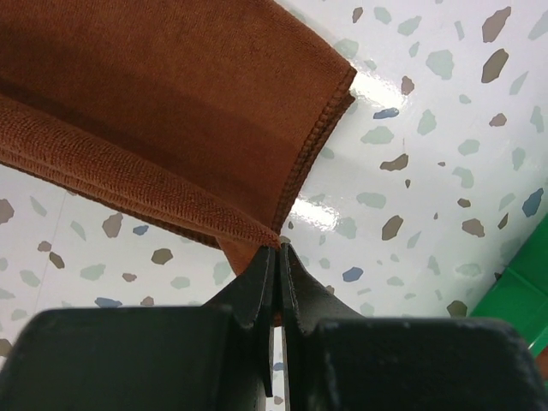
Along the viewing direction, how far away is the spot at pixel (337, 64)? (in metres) 0.19 metres
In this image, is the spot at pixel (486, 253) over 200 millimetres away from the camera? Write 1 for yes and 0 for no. 1
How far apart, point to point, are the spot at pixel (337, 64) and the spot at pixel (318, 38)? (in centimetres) 2 centimetres
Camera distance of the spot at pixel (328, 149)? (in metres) 0.22 metres
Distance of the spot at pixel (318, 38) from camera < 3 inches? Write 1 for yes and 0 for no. 0
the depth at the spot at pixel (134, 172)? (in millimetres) 143 millimetres
